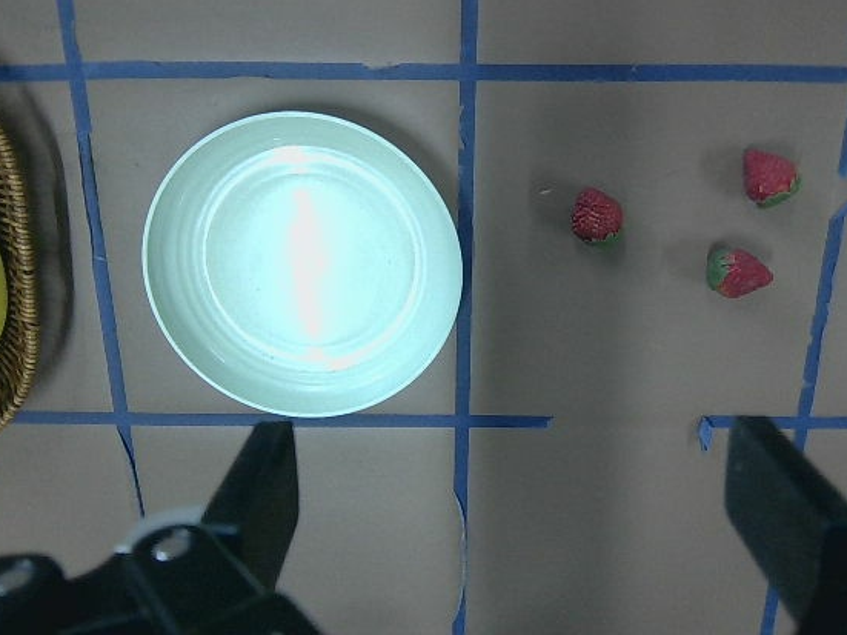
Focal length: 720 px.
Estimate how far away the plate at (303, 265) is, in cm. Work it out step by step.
Physical size ≈ 19.7 cm
Edges: (188, 151), (414, 377)
Size in pixels = √((414 − 188)² + (377 − 151)²) = 320 px
Distance from the camera = focal length × physical size ÷ size in pixels = 720 × 19.7 ÷ 320 = 44.3 cm
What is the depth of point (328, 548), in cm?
53.4
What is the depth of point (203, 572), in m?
0.09
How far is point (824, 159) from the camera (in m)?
0.45
